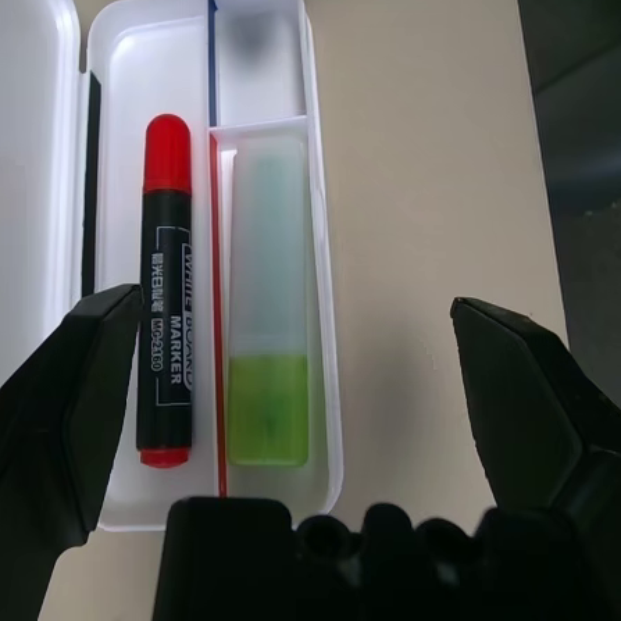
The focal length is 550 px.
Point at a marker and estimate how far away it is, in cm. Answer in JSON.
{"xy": [166, 274], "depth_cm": 18.3}
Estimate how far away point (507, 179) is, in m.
0.187
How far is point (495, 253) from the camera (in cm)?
18.2
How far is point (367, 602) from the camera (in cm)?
5.5
